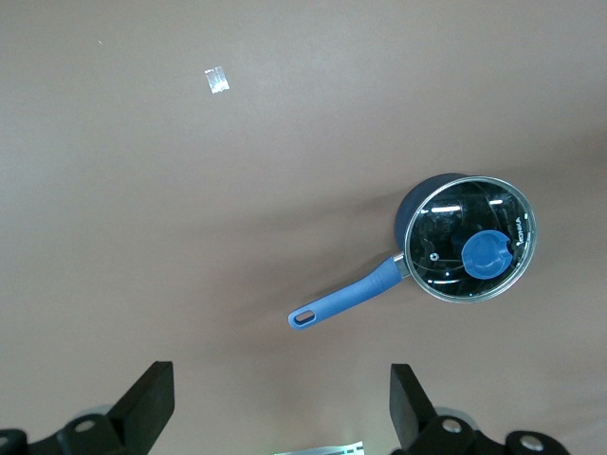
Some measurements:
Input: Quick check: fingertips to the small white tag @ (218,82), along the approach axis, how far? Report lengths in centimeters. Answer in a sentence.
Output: The approach depth from the fingertips to the small white tag @ (218,82) is about 35.5 cm.
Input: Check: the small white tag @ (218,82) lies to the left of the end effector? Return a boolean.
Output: True
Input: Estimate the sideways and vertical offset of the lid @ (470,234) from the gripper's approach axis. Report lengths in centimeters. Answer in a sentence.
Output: To line the gripper up with the lid @ (470,234) in its own frame, it should move 21.2 cm to the right and 3.3 cm up.
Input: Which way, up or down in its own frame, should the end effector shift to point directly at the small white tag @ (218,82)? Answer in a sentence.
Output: For pointing at the small white tag @ (218,82), the required vertical shift in the tool frame is up.
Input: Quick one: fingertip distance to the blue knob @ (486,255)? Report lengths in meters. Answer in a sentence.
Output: The gap from the gripper tips to the blue knob @ (486,255) is around 0.346 m.
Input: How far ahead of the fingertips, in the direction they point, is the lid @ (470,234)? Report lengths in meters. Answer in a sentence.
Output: The approach depth from the fingertips to the lid @ (470,234) is about 0.291 m.
